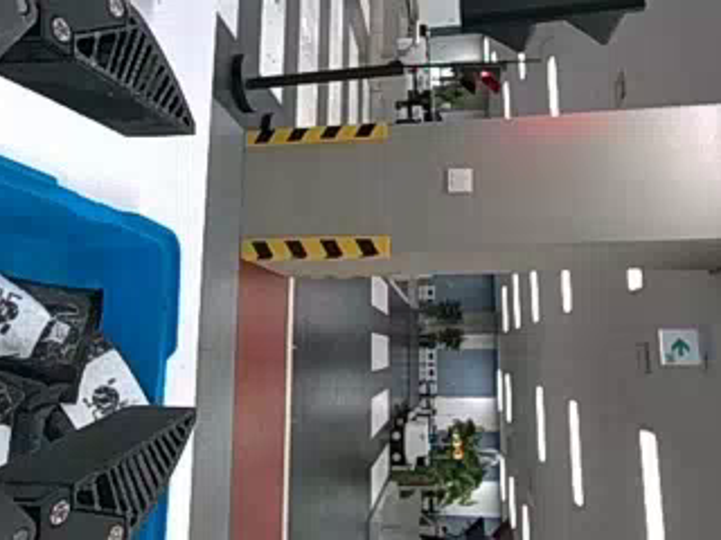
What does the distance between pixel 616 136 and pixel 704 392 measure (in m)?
1.860

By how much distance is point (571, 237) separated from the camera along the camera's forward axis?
2317 mm

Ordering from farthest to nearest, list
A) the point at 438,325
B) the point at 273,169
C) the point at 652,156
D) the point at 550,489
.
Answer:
the point at 438,325 > the point at 550,489 > the point at 273,169 > the point at 652,156

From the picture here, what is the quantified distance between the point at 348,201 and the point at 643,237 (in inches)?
56.71

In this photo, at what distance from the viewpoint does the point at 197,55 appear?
0.688 m

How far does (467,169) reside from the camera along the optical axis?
247.5 cm

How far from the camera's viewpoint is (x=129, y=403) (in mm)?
415

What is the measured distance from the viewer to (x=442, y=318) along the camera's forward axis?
40.185 ft

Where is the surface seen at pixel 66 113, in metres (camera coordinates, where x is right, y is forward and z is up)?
(-0.266, 0.447, 0.142)

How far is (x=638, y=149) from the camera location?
2.336 m

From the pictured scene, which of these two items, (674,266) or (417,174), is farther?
(674,266)

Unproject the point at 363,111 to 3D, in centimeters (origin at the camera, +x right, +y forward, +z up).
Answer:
(4.6, 620.1, 202.0)

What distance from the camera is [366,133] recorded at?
2.619m

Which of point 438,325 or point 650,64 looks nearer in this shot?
point 650,64

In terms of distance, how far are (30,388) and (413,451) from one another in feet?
30.548

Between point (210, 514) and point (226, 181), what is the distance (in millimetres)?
1586

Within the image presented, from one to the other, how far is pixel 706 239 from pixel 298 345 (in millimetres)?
2687

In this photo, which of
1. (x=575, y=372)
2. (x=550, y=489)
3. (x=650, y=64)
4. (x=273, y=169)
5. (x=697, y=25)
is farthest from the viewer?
(x=550, y=489)

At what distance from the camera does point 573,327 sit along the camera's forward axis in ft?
20.378

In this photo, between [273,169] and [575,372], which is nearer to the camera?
[273,169]

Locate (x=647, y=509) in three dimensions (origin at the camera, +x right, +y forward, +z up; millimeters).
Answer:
(2352, 3924, -1967)

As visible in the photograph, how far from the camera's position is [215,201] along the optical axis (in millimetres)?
2377

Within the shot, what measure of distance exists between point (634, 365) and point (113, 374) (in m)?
4.680
